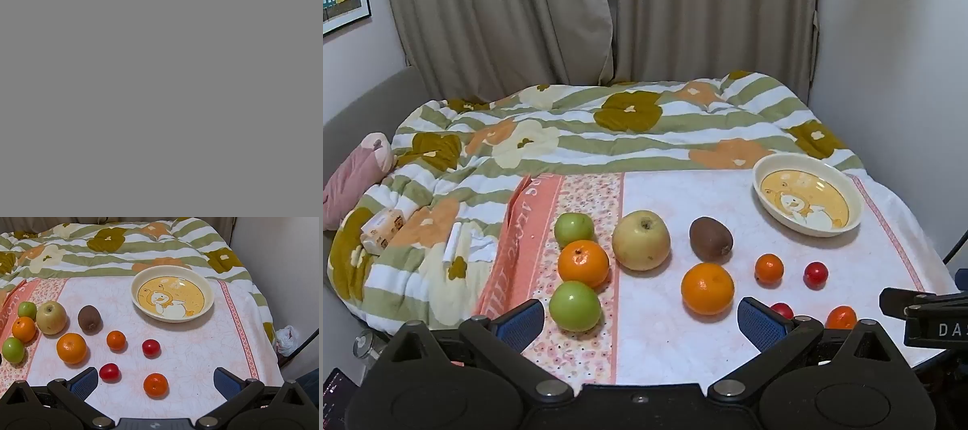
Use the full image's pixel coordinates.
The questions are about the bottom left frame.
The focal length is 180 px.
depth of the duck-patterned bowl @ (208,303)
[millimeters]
398 mm
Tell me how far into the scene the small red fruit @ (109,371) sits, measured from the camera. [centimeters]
29.2 cm
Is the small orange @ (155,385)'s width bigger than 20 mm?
Yes
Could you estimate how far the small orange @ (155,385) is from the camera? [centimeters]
27.3 cm
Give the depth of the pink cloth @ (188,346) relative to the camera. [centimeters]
35.5 cm
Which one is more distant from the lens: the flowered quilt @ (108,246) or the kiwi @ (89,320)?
The flowered quilt
